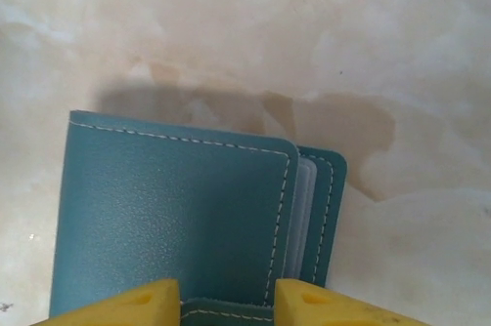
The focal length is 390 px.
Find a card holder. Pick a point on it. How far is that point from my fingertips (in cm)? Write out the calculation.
Where the fingertips would meet: pixel (227, 297), depth ≈ 9.3 cm
Card holder: pixel (221, 212), depth ≈ 9.9 cm
Ahead = object depth - fingertip depth = 9.9 - 9.3 = 0.6 cm
Right of the fingertips ≈ -0.2 cm
Down from the fingertips ≈ -2.0 cm
Total distance = sqrt(ahead^2 + right^2 + down^2) = sqrt(0.6^2 + (-0.2)^2 + (-2.0)^2) = 2.1 cm
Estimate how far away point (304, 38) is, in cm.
11.3
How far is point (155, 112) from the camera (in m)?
0.122
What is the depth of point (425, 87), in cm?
10.9
